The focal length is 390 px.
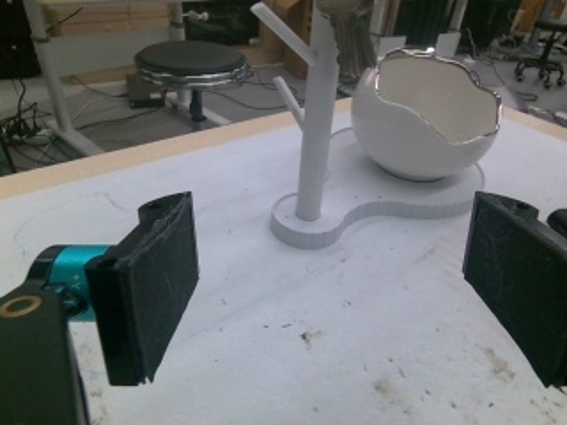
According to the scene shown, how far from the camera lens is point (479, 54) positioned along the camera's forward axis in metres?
3.386

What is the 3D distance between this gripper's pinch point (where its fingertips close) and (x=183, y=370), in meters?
0.144

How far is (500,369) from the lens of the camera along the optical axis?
0.222m

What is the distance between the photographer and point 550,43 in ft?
9.757

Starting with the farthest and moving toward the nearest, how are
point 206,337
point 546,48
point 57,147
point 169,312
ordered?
point 546,48 > point 57,147 > point 206,337 > point 169,312

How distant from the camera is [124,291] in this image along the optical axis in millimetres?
65

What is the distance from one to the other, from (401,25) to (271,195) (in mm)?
2219

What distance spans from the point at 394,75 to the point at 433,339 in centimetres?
25.0

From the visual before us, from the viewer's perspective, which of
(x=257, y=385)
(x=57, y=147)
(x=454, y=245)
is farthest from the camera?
(x=57, y=147)

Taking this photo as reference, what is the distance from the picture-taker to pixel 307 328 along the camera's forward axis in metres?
0.238

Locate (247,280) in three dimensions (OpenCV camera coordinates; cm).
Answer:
(-2.5, 4.7, 26.8)

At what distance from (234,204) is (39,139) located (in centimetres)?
175.6

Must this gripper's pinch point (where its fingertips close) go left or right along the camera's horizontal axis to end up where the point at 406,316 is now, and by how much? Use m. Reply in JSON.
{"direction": "right", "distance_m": 0.067}

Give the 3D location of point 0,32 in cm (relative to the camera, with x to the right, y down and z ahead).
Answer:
(-148.4, -94.6, 206.5)

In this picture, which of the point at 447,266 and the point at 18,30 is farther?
the point at 18,30

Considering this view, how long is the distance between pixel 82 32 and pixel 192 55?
93.4cm

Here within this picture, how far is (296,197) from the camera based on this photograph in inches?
11.92

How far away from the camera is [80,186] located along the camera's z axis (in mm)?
346

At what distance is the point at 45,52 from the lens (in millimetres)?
1504

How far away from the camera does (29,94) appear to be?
6.663ft

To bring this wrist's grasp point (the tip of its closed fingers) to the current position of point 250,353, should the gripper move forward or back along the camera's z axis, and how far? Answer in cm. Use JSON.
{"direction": "forward", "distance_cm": 11.0}

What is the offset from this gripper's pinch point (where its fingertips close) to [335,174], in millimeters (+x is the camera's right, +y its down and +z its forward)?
(36, -44, 254)

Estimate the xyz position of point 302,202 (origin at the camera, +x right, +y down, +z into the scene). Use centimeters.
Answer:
(1.5, -0.8, 29.9)

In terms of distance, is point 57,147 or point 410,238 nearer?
point 410,238

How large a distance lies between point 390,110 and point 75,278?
289mm

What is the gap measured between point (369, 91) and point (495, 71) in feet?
10.989

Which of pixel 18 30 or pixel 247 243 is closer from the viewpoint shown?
pixel 247 243
